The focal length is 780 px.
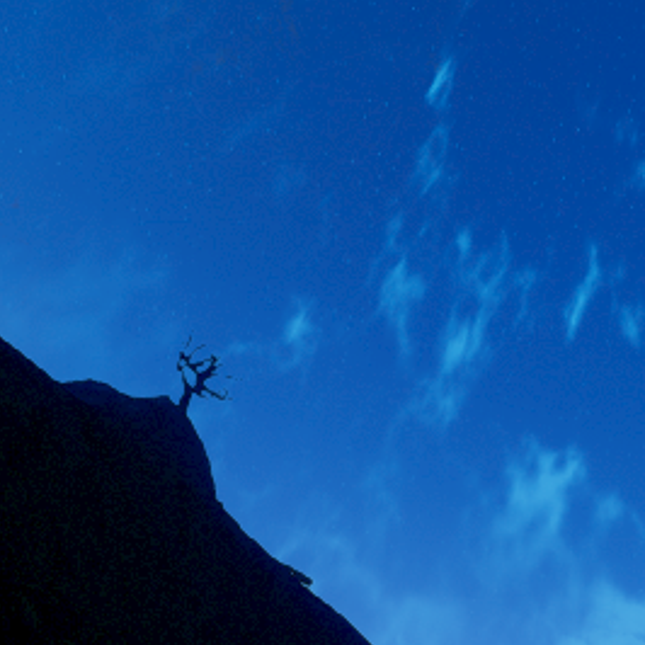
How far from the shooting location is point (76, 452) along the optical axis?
14.5 m

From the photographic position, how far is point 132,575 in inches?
569

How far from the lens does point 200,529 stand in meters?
17.2

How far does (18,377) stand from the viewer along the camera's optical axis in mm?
13697

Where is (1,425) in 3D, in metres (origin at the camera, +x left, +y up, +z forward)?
(4.74, -1.61, 12.34)

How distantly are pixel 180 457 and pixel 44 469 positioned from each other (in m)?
14.3

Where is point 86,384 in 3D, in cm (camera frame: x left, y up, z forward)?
(924, -263, 3255)

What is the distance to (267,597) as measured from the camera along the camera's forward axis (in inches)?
733

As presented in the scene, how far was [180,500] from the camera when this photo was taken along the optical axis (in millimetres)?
17356

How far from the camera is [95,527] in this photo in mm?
14092

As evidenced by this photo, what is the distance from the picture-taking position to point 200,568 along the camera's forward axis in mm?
16521

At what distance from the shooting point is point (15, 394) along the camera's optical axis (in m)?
12.9

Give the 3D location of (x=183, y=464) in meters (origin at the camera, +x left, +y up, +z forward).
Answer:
(4.75, -4.91, 27.14)
